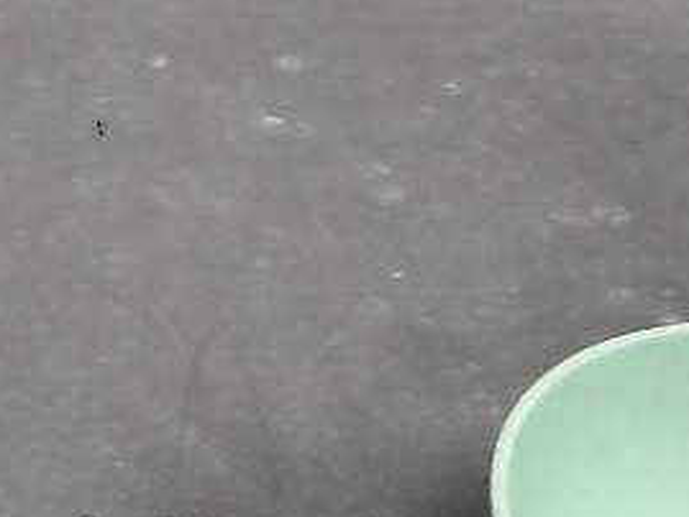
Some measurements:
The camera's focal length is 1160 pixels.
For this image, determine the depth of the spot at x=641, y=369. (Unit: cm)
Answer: 26.5 centimeters
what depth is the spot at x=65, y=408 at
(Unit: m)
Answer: 0.337 meters
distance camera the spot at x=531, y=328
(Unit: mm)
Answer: 406 millimeters
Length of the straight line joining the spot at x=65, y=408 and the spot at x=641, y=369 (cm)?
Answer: 16.4 centimeters
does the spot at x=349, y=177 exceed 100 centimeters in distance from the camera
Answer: No
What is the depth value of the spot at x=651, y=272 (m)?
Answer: 0.449 meters
